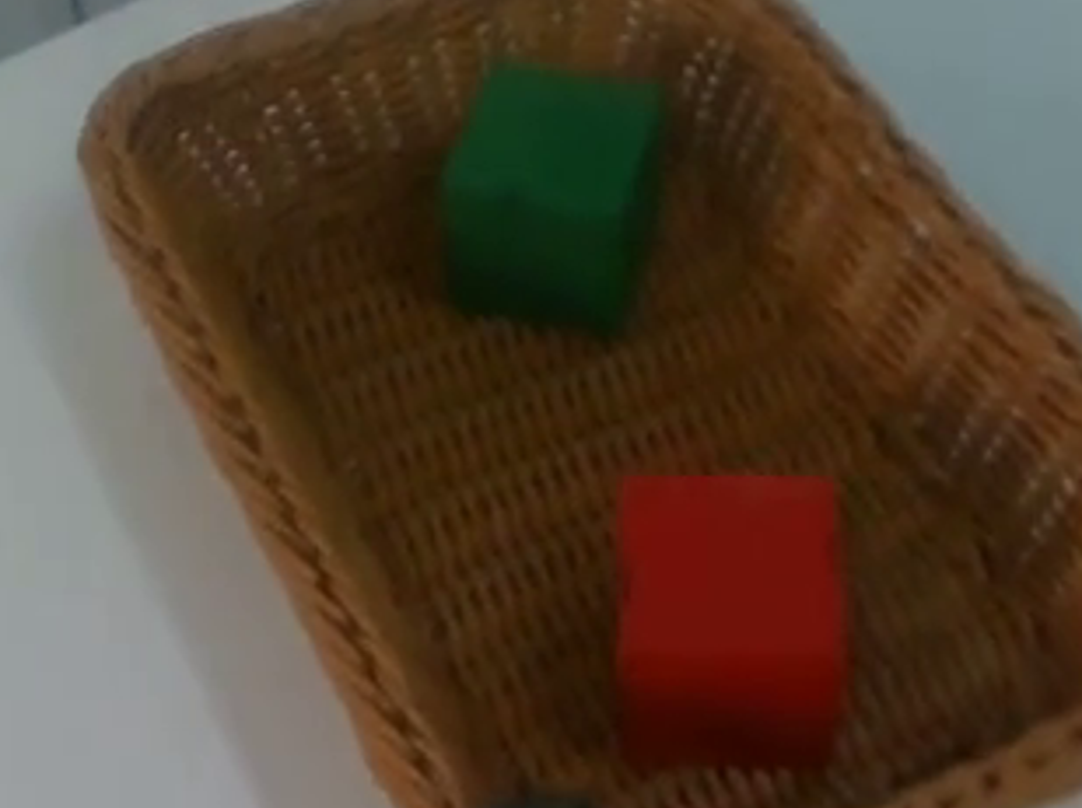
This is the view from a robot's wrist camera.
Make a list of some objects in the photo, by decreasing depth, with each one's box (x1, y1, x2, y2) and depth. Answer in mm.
1. green cube: [441, 63, 662, 336]; 546 mm
2. red cube: [616, 476, 847, 766]; 465 mm

